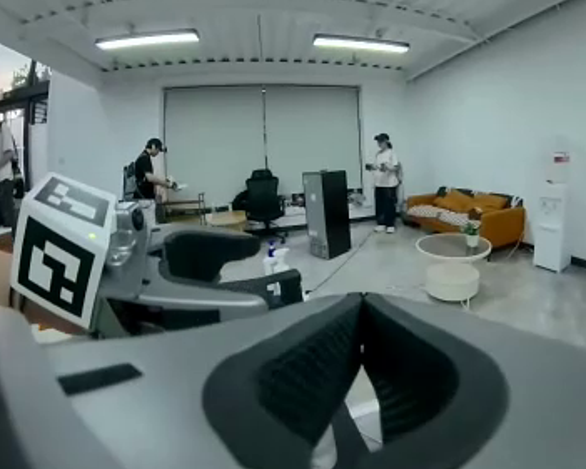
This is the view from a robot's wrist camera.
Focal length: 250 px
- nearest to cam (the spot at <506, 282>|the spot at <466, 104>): The spot at <506, 282>.
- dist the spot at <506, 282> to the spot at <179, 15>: 4.24 metres.
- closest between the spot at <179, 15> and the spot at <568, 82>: The spot at <568, 82>.
